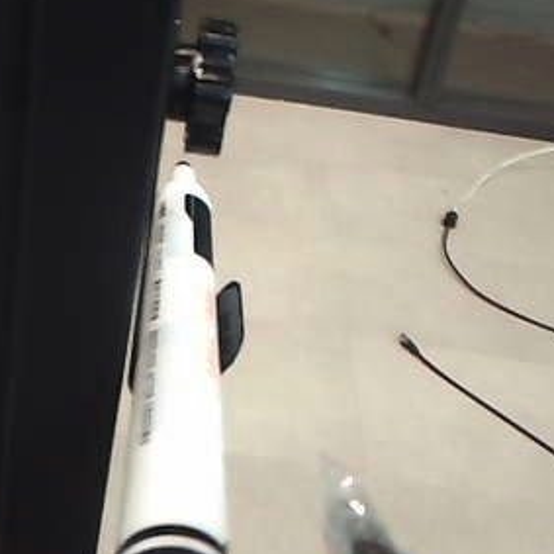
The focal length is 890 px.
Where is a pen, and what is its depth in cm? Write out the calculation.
Position in the image: (177, 419)
Edges: (131, 401), (223, 407)
Apparent span = √((223 − 131)² + (407 − 401)²) = 92 px
Actual span ≈ 1.5 cm
Depth = focal length × actual span ÷ apparent span = 890 × 1.5 ÷ 92 = 14.5 cm
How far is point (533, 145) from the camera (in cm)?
235.2
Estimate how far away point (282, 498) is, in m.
1.202
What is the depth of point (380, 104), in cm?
225.7
